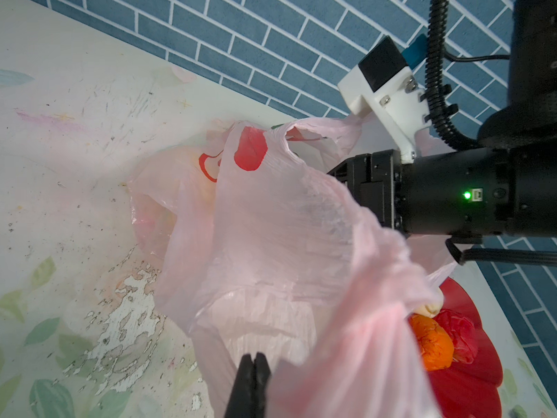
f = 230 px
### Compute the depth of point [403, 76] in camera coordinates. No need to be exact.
Its depth is about 7 inches.

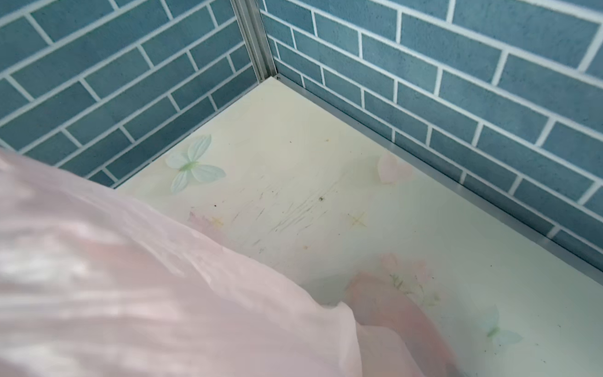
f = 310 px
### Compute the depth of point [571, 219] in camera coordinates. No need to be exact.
Its depth is about 14 inches.

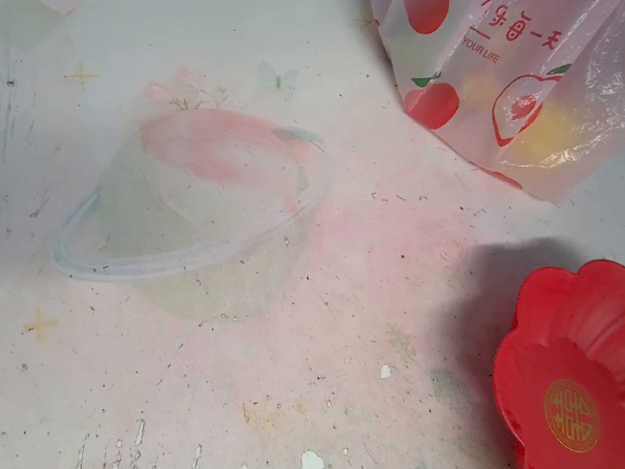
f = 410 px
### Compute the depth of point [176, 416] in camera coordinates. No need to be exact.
Its depth is about 12 inches.

